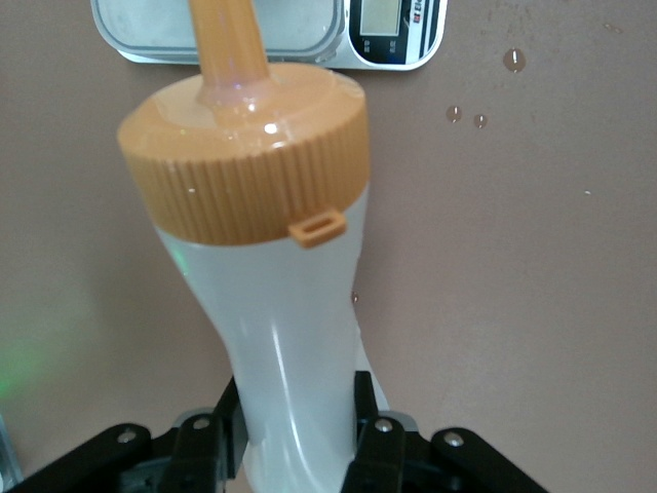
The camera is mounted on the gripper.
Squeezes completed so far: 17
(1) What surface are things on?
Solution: A plain brownish-grey surface.
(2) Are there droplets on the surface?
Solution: Yes, there are a few droplets on it.
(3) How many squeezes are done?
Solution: 17 squeezes are done.
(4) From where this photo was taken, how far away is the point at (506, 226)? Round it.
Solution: Looks like 27 cm.
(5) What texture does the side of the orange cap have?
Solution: It has vertical ridges.
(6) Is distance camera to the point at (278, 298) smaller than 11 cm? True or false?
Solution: True
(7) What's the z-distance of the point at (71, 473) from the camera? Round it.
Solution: Depth: 9 cm.
